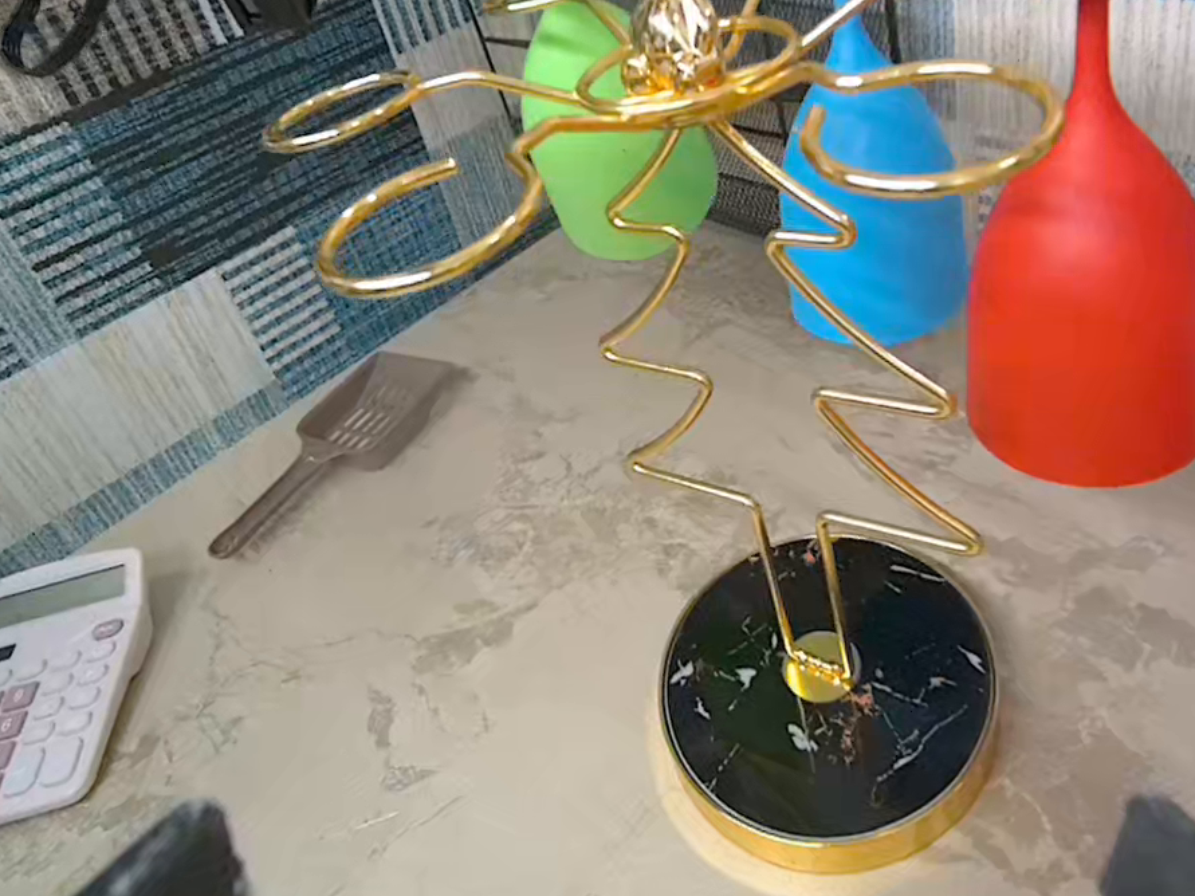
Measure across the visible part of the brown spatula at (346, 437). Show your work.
Physical span: about 20.6 cm
Opposite edges: (211, 555), (436, 360)
Span in the image = sqrt((436 - 211)^2 + (555 - 360)^2) = 298 px
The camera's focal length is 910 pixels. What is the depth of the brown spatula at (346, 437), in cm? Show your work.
Depth = focal length * physical span / span in the image = 910 * 20.6 / 298 = 62.9 cm
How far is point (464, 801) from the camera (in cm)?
43.0
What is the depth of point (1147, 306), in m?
0.287
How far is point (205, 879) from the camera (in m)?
0.090
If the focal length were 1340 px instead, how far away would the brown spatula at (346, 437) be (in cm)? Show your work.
Depth = focal length * physical span / span in the image = 1340 * 20.6 / 298 = 92.6 cm
